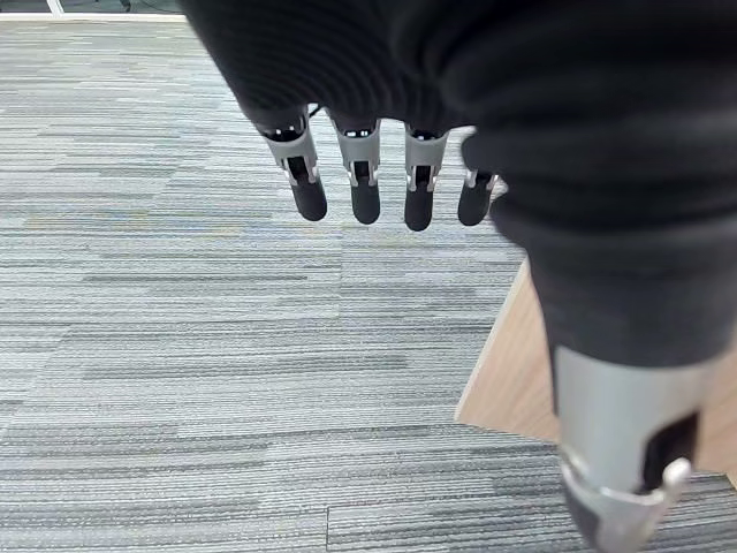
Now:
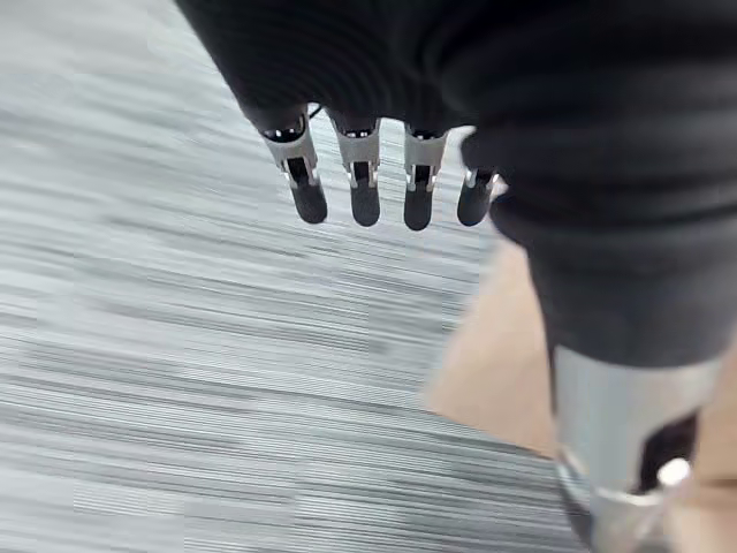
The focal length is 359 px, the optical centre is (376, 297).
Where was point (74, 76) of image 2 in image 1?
[110, 162]
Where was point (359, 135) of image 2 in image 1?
on the gripper
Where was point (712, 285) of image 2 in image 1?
on the gripper
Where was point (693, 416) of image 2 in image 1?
on the gripper
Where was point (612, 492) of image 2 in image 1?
on the gripper
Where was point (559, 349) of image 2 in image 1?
on the gripper
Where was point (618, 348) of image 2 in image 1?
on the gripper
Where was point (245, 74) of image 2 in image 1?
on the gripper
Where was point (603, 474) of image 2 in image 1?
on the gripper
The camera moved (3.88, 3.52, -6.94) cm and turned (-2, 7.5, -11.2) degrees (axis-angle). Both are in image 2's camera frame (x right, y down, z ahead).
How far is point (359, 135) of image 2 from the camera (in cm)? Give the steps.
Match in image 1: it moves with the camera, so can't triangulate
Depth by eye: about 14.3 cm
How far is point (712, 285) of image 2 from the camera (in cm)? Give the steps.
Match in image 1: it moves with the camera, so can't triangulate
Depth by eye: about 5.7 cm
